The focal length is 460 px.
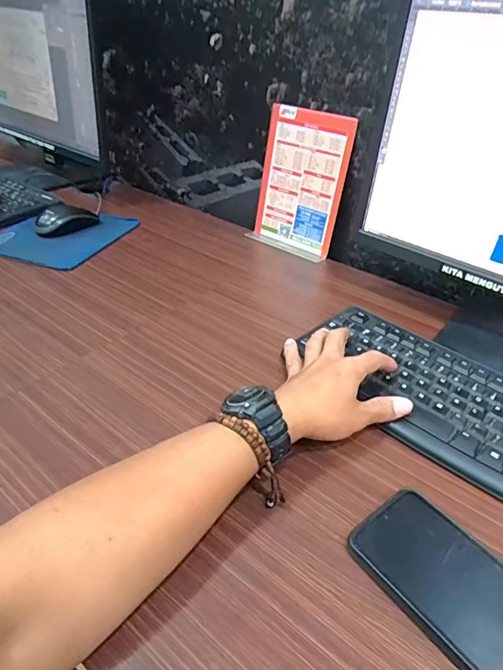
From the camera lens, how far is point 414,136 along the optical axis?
0.532 meters

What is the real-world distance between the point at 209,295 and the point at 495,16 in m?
0.441

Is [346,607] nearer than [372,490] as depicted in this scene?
Yes

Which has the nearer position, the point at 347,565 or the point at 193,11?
the point at 347,565

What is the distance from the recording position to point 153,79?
2.899ft

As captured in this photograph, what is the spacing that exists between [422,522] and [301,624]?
116 millimetres

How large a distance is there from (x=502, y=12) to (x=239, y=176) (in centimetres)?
48.3

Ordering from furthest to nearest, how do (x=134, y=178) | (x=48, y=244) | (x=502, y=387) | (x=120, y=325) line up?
(x=134, y=178) > (x=48, y=244) > (x=120, y=325) > (x=502, y=387)

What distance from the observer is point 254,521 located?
356 millimetres

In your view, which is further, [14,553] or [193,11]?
[193,11]

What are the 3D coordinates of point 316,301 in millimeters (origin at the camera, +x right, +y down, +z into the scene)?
(97, -50, 684)

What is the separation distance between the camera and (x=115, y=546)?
0.268m

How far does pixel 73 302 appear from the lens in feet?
1.994

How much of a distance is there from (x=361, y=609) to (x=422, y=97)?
508 millimetres

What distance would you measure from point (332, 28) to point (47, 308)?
54.9 centimetres

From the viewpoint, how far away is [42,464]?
1.321 feet

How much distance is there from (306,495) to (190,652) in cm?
14.2

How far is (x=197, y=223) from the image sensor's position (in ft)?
2.852

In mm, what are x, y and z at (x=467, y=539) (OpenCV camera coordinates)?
(158, 150, 335)

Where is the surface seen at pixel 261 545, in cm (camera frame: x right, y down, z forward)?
(0.7, 15.7, 34.1)

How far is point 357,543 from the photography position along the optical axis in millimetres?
333

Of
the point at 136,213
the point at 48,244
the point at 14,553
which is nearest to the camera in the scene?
the point at 14,553

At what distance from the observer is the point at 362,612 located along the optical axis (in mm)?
306
